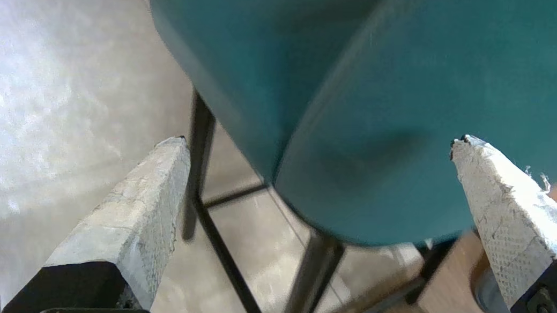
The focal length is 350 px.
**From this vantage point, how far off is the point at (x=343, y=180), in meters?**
The point at (x=343, y=180) sits about 0.216 m away.

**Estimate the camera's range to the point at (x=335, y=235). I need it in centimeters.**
Roughly 26.6 cm.

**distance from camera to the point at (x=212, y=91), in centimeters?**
I'd estimate 29.3 cm.

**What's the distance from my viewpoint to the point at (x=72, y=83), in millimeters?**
Approximately 1116 mm.

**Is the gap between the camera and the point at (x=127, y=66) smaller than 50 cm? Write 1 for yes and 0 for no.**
0

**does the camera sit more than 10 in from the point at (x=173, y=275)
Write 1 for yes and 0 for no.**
1

